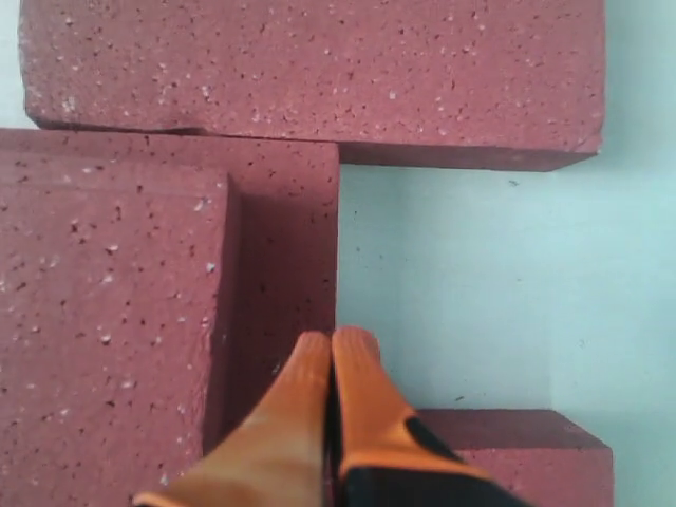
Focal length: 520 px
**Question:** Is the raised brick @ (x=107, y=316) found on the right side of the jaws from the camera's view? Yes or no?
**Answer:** No

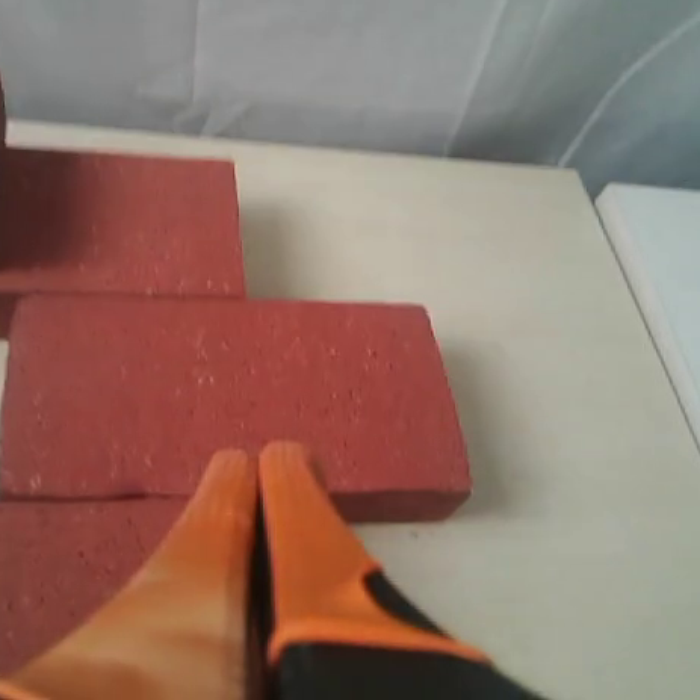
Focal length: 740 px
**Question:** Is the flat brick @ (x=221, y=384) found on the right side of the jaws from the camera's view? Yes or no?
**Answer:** No

